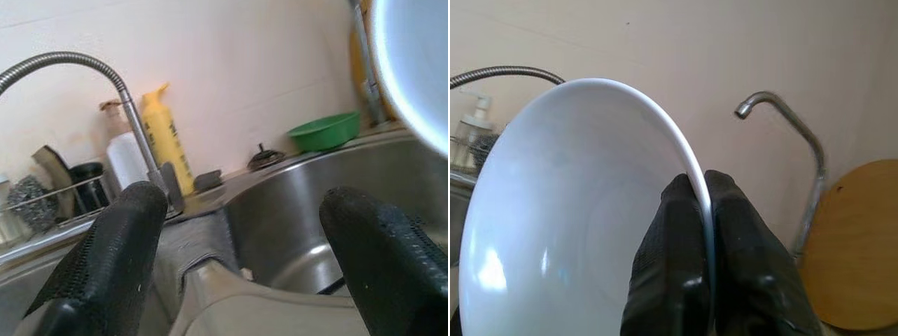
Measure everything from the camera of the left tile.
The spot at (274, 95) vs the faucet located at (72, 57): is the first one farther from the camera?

yes

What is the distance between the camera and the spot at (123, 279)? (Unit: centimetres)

6.4

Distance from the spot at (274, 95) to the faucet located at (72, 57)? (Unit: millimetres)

388

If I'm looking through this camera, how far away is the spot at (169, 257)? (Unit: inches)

12.9

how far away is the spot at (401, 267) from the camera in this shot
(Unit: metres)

0.063

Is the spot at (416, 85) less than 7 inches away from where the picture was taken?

yes

